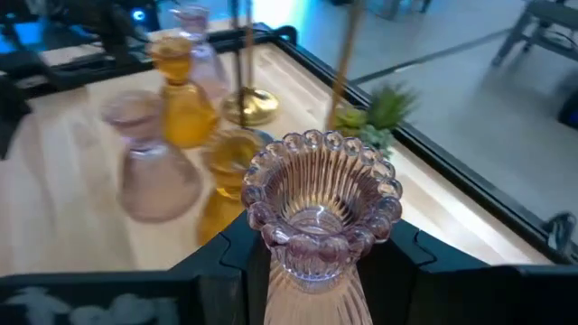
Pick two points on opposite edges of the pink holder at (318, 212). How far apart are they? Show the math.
Physical span ≈ 3.2 cm
Opposite edges: (251, 227), (392, 227)
Apparent span = 392 - 251 = 141 px
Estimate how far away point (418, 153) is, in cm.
51.5
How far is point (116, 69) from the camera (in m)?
0.618
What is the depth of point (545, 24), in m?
2.344
